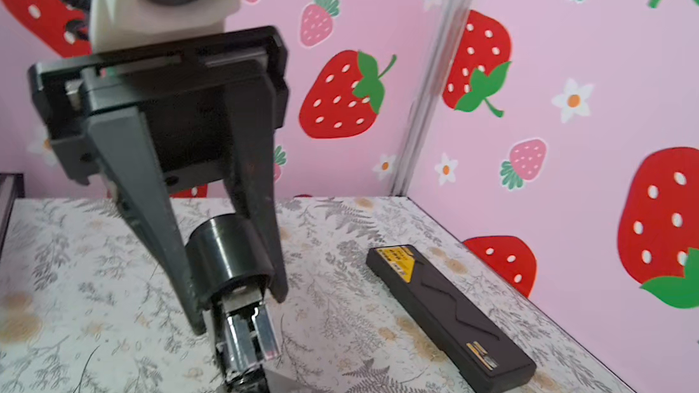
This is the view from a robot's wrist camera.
Which way the black case at pixel (451,320) moves to reach the black cylindrical stapler, left or right in the image: left.
Sliding the black case at pixel (451,320) over to the black cylindrical stapler would move it in the image in this vertical direction: up.
With the black case at pixel (451,320) as reference, camera depth of the black cylindrical stapler: closer.
